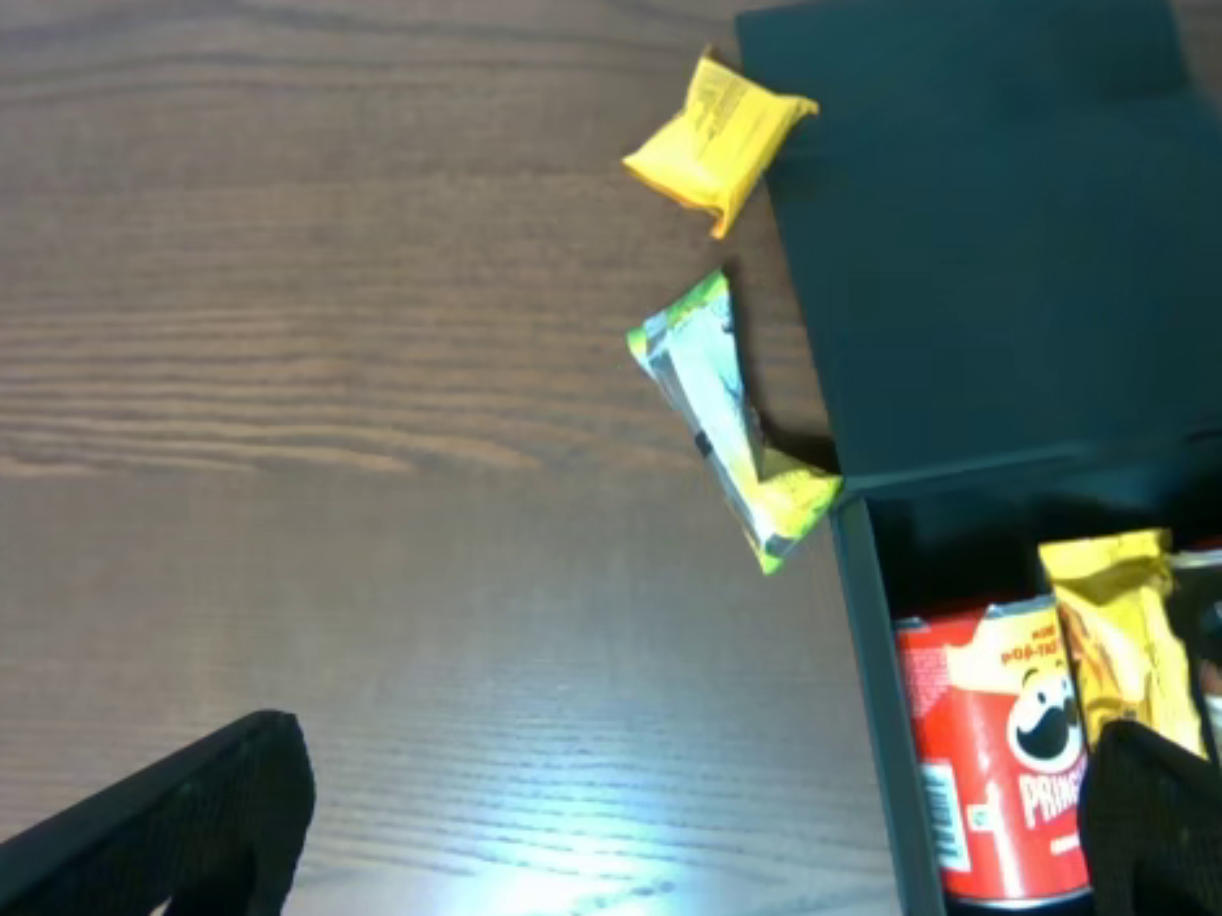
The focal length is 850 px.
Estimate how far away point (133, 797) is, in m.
0.07
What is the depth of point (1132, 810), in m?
0.09
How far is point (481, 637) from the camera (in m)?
0.38
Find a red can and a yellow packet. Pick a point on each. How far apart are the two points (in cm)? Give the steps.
Red can: pixel (984, 660), depth ≈ 29.5 cm
Yellow packet: pixel (701, 162), depth ≈ 37.2 cm
Offset in the image plane ≈ 22.5 cm
Depth offset = 37.2 − 29.5 = 7.7 cm
Distance = √(offset in the image plane² + depth offset²) = √(22.5² + 7.7²) = 23.8 cm
